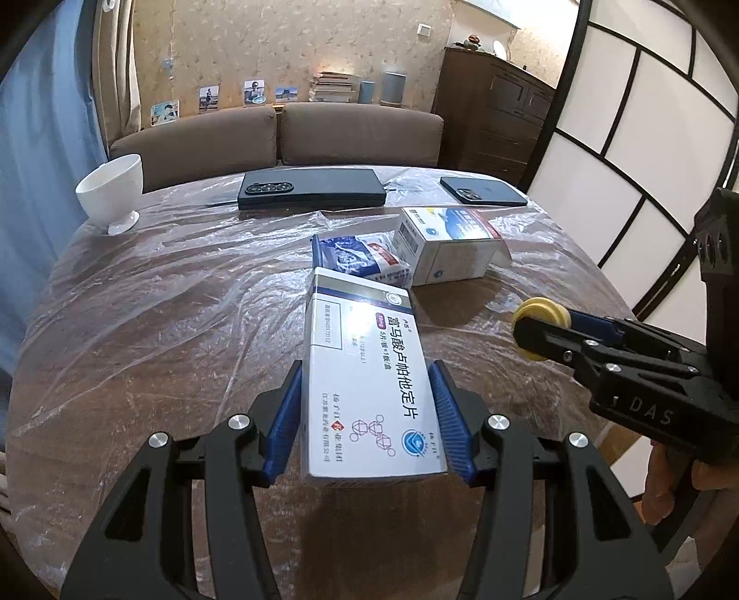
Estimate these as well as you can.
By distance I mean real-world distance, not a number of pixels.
Tell me how far it is between pixel (245, 319) and pixel (517, 126). 1.910 meters
Pixel (407, 170) from pixel (295, 399), distance? 0.358 meters
What is the distance between the camera and pixel (256, 469)? 0.061 meters
I'd like the distance from the camera to pixel (295, 399). 0.093 meters
Farther one, pixel (464, 456) or pixel (407, 170)? Pixel (407, 170)
